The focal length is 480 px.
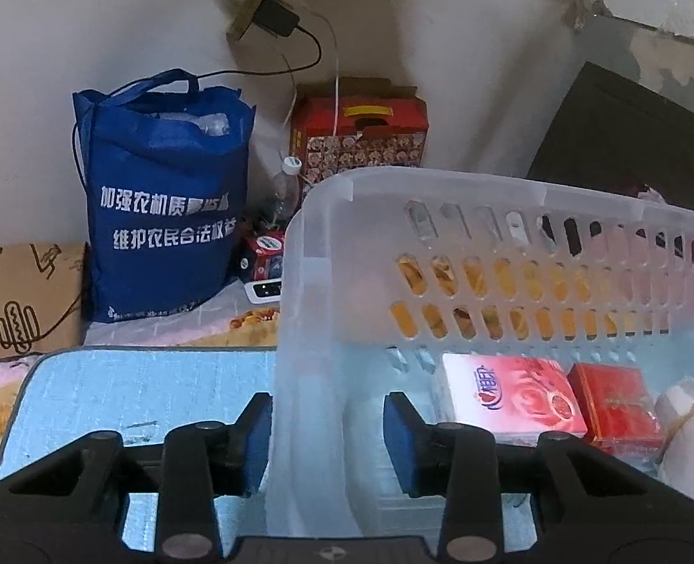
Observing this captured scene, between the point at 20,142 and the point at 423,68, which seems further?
the point at 423,68

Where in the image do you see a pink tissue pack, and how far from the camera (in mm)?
(511, 398), 217 mm

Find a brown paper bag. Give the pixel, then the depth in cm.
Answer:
(0,302), 61.4 cm

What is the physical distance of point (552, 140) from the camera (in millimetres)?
1081

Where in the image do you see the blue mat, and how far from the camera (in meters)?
[148,386], 0.248 meters

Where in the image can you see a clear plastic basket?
[521,198]

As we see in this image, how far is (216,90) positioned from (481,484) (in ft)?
2.40

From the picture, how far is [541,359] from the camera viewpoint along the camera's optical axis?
0.24 meters

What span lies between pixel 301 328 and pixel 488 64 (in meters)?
0.99

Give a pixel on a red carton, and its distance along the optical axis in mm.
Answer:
(361,135), 837 mm

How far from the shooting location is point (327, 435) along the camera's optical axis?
105 mm

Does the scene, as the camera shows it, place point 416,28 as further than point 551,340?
Yes

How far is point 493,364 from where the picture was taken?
0.747ft

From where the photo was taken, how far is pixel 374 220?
0.19 m

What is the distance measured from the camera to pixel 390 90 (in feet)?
2.86

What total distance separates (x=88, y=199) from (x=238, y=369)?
49.0 cm

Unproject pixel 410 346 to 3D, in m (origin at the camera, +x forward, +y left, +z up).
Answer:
(0.233, -0.031, -0.031)

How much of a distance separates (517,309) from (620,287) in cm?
6.4

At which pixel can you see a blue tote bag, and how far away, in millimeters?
[163,205], 623 millimeters

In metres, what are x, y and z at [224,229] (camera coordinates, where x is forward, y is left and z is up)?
(0.704, 0.184, 0.080)

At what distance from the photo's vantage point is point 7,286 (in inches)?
24.82

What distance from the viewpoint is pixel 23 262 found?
658 mm

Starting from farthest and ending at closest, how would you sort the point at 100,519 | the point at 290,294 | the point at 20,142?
the point at 20,142 > the point at 290,294 > the point at 100,519
